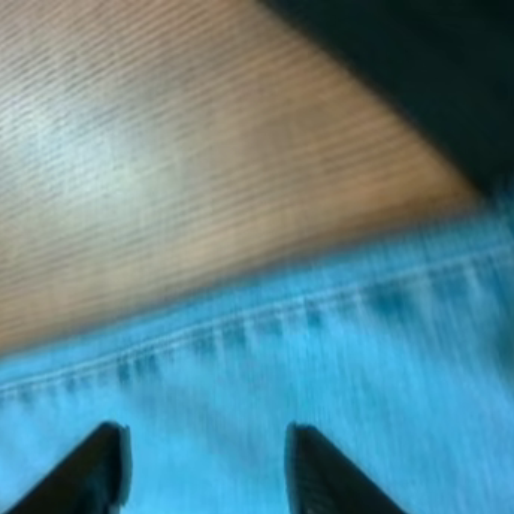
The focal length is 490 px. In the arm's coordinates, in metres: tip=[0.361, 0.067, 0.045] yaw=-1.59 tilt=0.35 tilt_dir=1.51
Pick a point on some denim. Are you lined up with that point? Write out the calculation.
Denim: at (366, 344)
Going straight down, the gripper lands at: (273, 313)
Error right in the picture ≈ 0.027 m
Error up in the picture ≈ -0.004 m
Picture right, in the arm's axes = (cos(yaw), sin(yaw)) = (cos(-1.59), sin(-1.59)) = (-0.019, -1.000)
Picture up, in the arm's axes = (-sin(yaw), cos(yaw)) = (1.000, -0.019)
Move = error right × picture right + error up × picture up = 0.027 × (-0.019, -1.000) + (-0.004) × (1.000, -0.019) = (-0.005, -0.027) m
Goal = tip + move = (0.361, 0.067) + (-0.005, -0.027) = (0.356, 0.040) m
Distance to move = √((-0.005)² + (-0.027)²) = 0.027 m
Lined up (within 0.02 m)? 0.027 ≥ 0.02, so no
